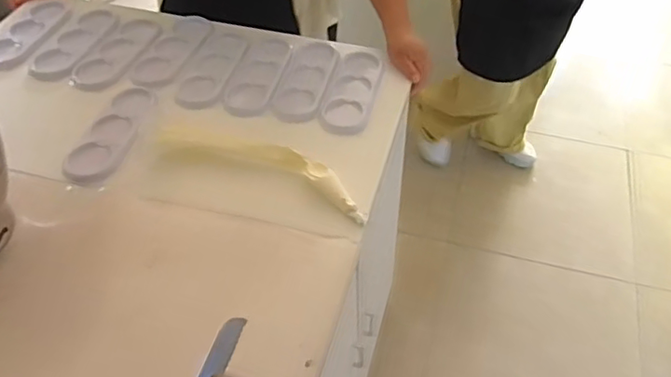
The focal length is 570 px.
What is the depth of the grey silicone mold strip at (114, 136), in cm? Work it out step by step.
Edges: (149, 90), (75, 184)
True size ≈ 19.1 cm
Size in the image = √((149 − 75)² + (184 − 90)²) = 120 px
Depth = focal length × true size ÷ size in the image = 570 × 19.1 ÷ 120 = 90.7 cm
